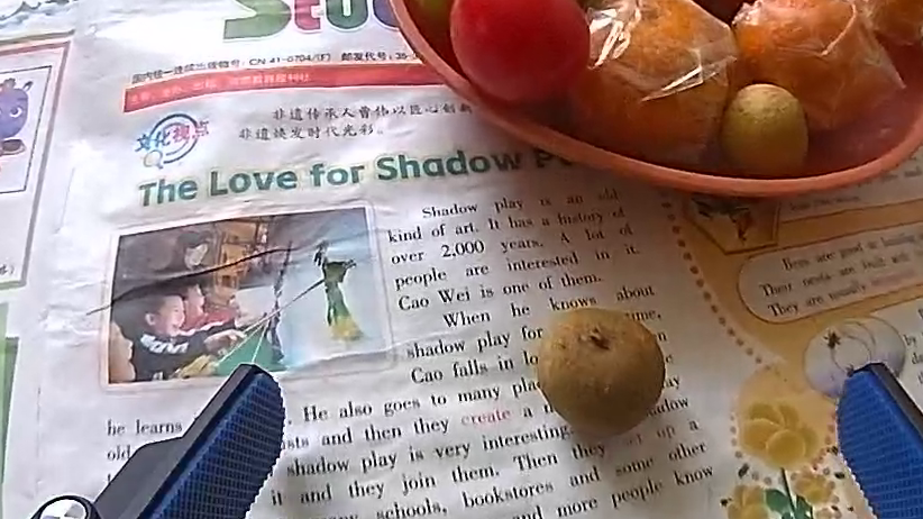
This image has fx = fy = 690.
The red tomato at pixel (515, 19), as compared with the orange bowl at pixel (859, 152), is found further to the left in the image.
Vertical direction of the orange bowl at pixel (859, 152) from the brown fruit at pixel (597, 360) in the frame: up
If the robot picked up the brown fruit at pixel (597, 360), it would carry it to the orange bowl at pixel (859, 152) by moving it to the right in the frame.
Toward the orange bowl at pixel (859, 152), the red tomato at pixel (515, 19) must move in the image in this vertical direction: down.
